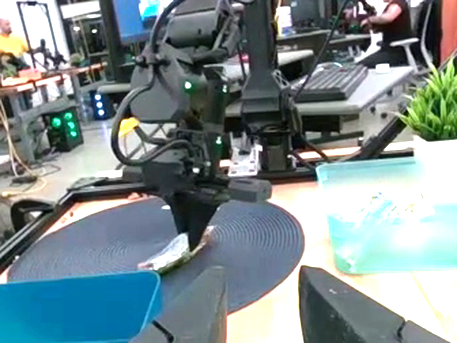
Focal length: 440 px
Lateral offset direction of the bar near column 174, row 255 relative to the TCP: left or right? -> Left.
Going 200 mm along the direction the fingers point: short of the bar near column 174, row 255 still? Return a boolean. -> True
